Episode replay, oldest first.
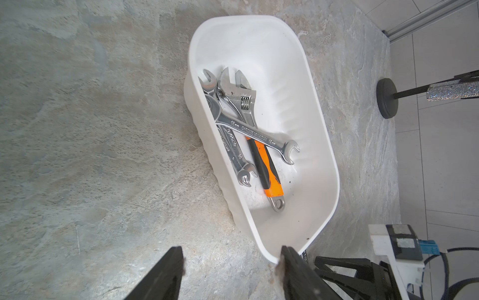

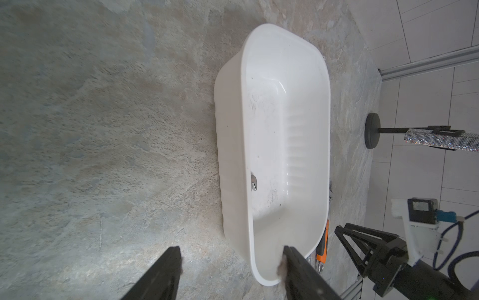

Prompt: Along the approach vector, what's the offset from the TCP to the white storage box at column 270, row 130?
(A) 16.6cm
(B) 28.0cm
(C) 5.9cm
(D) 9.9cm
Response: (A) 16.6cm

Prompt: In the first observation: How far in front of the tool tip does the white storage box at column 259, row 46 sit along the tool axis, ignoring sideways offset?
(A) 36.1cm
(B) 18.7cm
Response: (B) 18.7cm

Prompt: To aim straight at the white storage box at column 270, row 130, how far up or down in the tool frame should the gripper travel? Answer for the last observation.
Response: 0.9cm up

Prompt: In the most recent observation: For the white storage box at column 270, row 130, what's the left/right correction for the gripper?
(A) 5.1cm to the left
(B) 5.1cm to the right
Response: (B) 5.1cm to the right

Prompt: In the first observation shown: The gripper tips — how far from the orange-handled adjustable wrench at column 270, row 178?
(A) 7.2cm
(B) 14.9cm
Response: (B) 14.9cm

